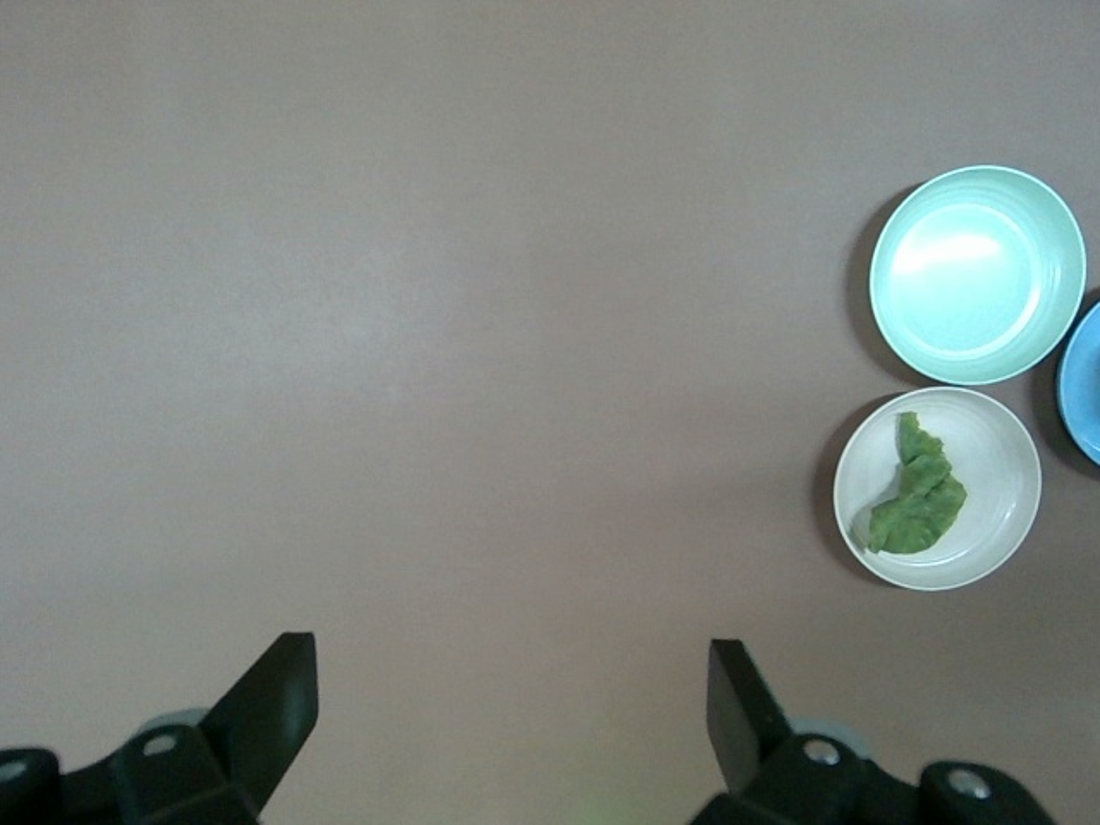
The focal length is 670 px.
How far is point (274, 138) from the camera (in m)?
0.615
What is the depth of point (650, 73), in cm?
61.0
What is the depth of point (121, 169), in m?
0.617
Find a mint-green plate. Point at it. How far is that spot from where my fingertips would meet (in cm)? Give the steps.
Where the fingertips would meet: pixel (513, 671), depth ≈ 16.4 cm
Mint-green plate: pixel (980, 253), depth ≈ 62.4 cm
Forward = object depth − fingertip depth = 62.4 − 16.4 = 46.0 cm
Right of the fingertips ≈ 41.2 cm
Down from the fingertips ≈ -22.0 cm
Straight-line distance = √(forward² + right² + down²) = √(46.0² + 41.2² + (-22.0)²) = 65.6 cm
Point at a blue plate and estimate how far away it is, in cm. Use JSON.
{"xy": [1075, 411], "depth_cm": 62.5}
